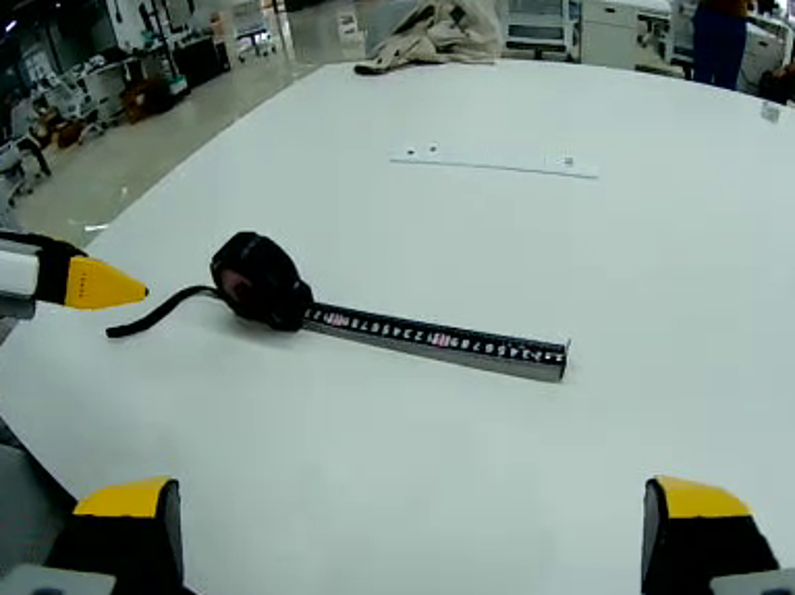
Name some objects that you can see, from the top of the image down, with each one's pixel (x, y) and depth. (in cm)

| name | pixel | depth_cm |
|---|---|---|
| white office chair | [250, 23] | 490.7 |
| white cabinet | [609, 32] | 263.0 |
| white ruler | [430, 154] | 63.6 |
| black tape measure | [252, 274] | 36.1 |

